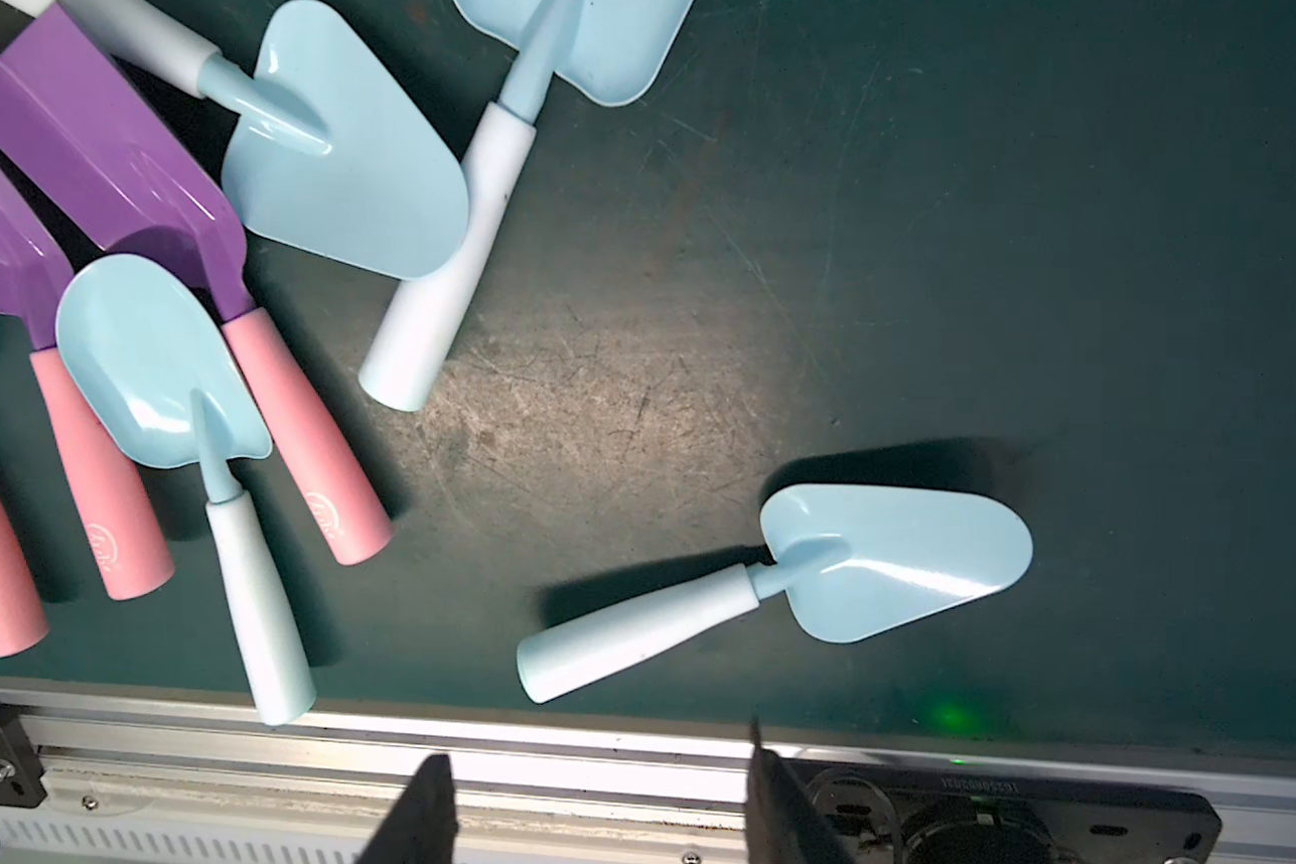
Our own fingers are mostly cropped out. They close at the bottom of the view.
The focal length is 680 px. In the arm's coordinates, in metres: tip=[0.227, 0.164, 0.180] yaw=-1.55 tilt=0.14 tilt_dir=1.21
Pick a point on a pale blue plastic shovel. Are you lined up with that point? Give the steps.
Pale blue plastic shovel: at (139, 341)
Where the gripper would land: (650, 368)
Gap right in the picture ≈ -0.196 m
Gap up in the picture ≈ 0.005 m
Picture right, in the arm's axes = (cos(yaw), sin(yaw)) = (cos(-1.55), sin(-1.55)) = (0.021, -1.000)
Picture up, in the arm's axes = (-sin(yaw), cos(yaw)) = (1.000, 0.021)
Move = gap right × picture right + gap up × picture up = -0.196 × (0.021, -1.000) + 0.005 × (1.000, 0.021) = (0.001, 0.196) m
New position = tip + move = (0.227, 0.164) + (0.001, 0.196) = (0.228, 0.360) m
Distance to move = √(0.001² + 0.196²) = 0.196 m
Lined up (within 0.02 m)? 0.196 ≥ 0.02, so no
